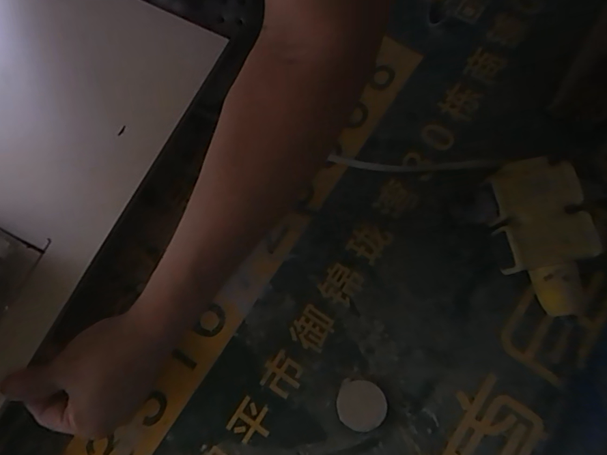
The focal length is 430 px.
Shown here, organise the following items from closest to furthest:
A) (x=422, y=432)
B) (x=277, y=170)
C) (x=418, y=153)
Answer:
(x=277, y=170) → (x=422, y=432) → (x=418, y=153)

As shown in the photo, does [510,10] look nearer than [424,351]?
No

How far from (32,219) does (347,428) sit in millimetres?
317

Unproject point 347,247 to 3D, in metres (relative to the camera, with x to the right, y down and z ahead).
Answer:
(0.041, 0.019, 0.399)

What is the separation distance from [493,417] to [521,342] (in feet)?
0.220

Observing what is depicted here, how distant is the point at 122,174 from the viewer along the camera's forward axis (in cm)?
36.4

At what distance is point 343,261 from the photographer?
39.3cm

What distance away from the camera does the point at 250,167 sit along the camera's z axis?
0.933 feet

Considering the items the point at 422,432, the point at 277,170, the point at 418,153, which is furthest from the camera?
the point at 418,153

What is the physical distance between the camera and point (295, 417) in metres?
0.366

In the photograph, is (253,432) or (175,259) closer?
(175,259)

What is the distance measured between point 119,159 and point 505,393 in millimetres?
383

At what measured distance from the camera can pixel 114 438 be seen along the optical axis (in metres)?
0.366

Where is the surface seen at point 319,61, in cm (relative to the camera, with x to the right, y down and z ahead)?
(0.9, -10.0, 25.9)

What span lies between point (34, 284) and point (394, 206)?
1.037 ft

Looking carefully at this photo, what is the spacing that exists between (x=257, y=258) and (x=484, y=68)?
0.284 meters

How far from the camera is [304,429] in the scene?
14.31 inches

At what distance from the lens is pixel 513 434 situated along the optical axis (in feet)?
1.163

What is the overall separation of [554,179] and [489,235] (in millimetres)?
74

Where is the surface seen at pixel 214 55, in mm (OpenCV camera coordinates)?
(-79, -154, 384)

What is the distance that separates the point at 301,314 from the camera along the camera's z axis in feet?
1.262

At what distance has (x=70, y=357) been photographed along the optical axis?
305 millimetres
